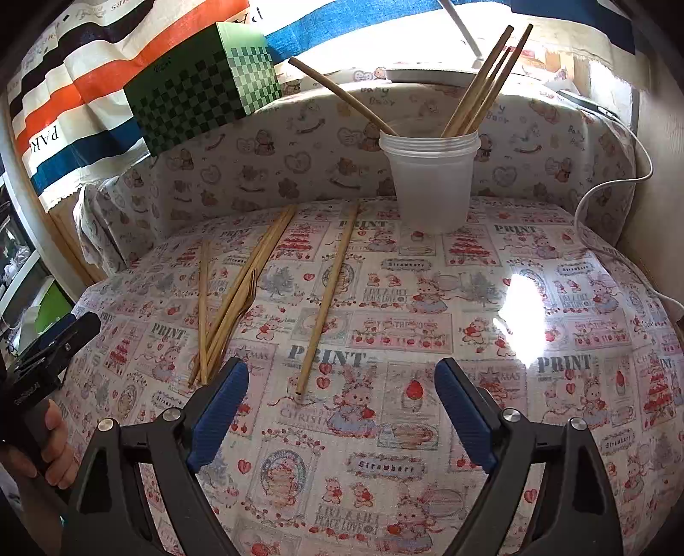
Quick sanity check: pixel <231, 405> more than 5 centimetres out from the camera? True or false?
true

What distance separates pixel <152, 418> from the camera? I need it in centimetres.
15.7 centimetres

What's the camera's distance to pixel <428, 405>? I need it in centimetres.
14.2 centimetres

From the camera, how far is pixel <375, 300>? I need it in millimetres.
206 millimetres

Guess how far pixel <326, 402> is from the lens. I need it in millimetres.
156 millimetres

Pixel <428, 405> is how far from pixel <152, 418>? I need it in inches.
8.5 inches

